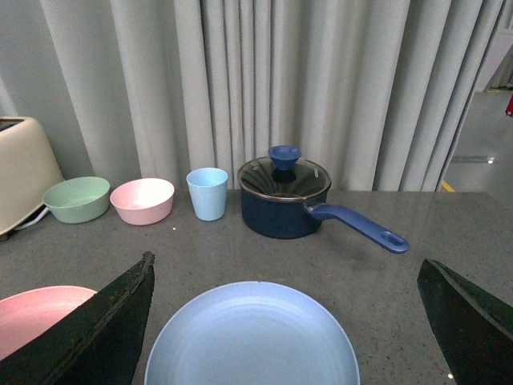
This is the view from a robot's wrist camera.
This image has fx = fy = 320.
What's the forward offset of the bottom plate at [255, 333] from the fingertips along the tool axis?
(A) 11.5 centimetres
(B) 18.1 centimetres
(B) 18.1 centimetres
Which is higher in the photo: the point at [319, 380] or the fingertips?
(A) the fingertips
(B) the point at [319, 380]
(A) the fingertips
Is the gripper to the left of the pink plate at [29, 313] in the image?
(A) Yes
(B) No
(B) No
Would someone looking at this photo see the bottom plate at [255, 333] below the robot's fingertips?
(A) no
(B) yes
(B) yes
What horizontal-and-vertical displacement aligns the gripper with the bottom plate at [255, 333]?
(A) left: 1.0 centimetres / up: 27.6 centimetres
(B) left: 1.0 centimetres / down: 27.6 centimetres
(B) left: 1.0 centimetres / down: 27.6 centimetres
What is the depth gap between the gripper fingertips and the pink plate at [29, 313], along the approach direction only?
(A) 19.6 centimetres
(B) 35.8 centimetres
(A) 19.6 centimetres
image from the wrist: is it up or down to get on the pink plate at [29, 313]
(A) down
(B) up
(A) down
